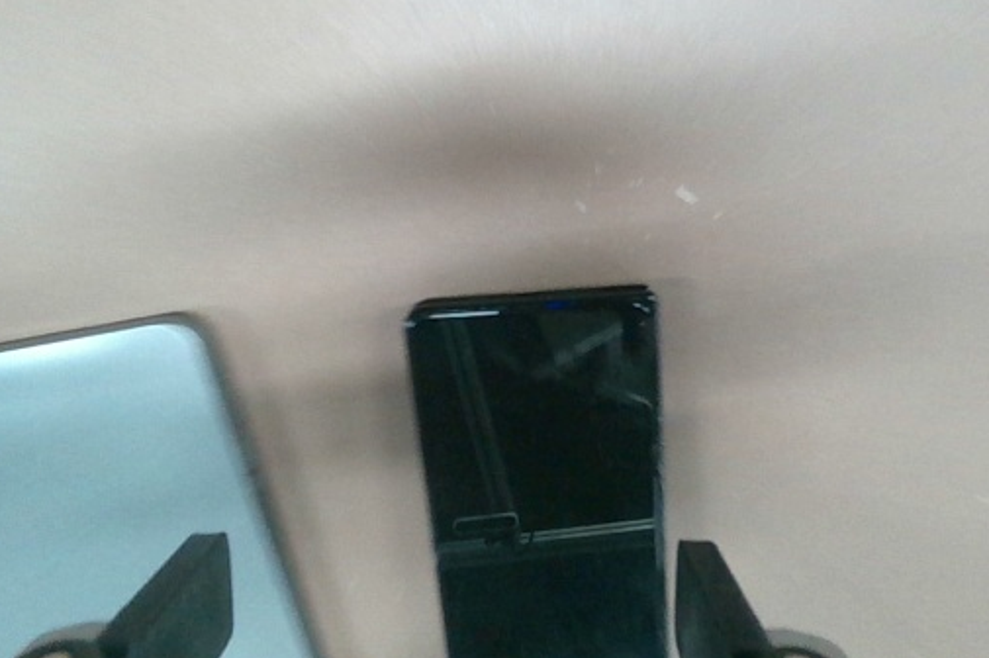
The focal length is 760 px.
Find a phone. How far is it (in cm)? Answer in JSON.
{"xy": [535, 386], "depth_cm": 21.9}
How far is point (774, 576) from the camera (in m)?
0.25
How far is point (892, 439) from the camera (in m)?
0.23
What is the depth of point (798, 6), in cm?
19.7
